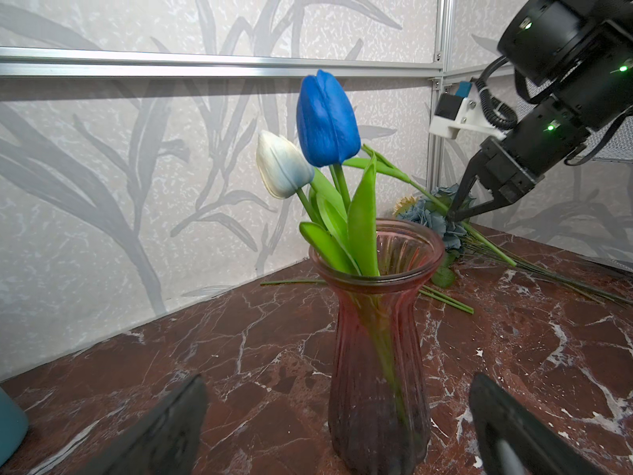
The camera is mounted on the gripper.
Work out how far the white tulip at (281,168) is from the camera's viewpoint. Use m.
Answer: 0.179 m
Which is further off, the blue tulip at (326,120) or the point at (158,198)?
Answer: the point at (158,198)
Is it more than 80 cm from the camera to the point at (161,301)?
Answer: no
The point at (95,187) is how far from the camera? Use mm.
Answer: 457 mm
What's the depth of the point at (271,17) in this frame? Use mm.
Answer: 516 mm
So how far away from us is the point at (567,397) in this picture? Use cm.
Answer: 28.8 cm
